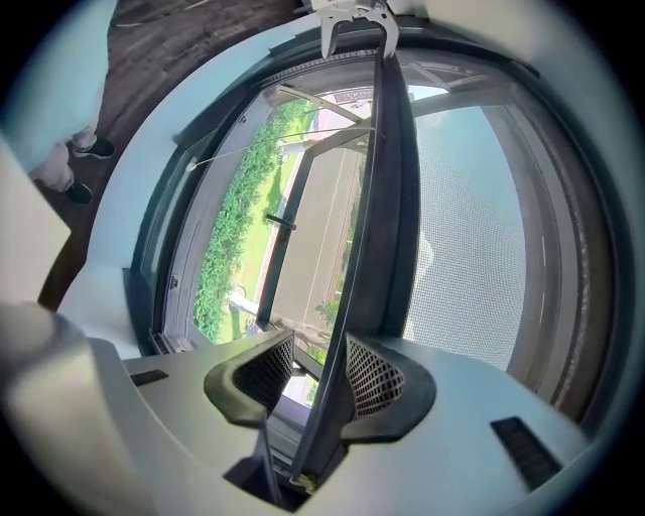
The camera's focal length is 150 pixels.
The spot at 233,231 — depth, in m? 3.728 m.
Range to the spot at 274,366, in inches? 2.9 in, roughly.
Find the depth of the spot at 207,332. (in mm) Depth: 3202 mm.
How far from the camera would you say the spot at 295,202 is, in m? It's about 0.610 m away.
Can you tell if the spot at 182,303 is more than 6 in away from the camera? Yep.
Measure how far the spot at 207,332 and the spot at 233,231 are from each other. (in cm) approx 277.6 cm
